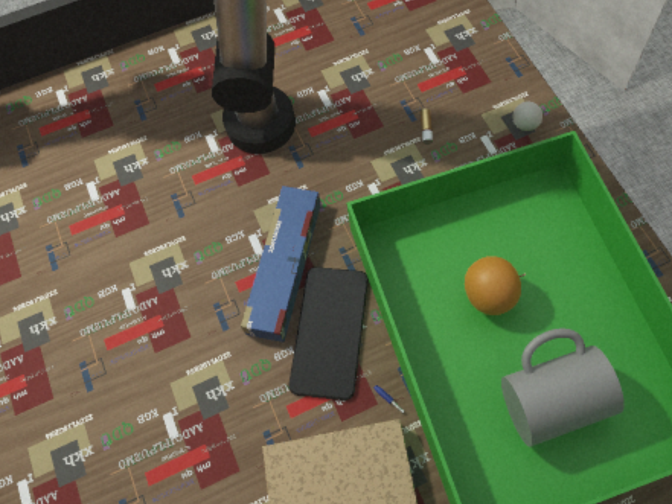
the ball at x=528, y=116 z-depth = 0.939 meters
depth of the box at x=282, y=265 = 0.882 meters
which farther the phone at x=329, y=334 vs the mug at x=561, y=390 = the phone
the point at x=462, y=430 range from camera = 0.820 meters
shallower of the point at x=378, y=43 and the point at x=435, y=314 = the point at x=435, y=314
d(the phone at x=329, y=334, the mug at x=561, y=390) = 0.275 meters
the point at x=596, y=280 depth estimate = 0.876 meters
